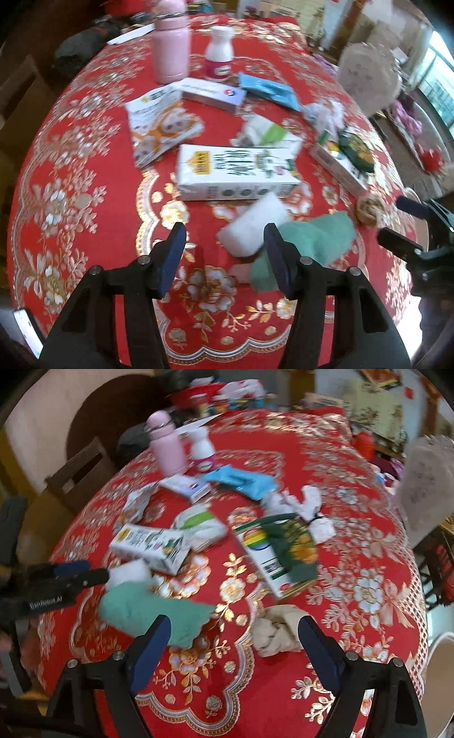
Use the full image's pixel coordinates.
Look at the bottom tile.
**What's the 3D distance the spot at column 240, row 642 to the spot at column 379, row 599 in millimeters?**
190mm

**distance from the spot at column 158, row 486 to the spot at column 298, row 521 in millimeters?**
340mm

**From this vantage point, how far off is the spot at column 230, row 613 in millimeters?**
195mm

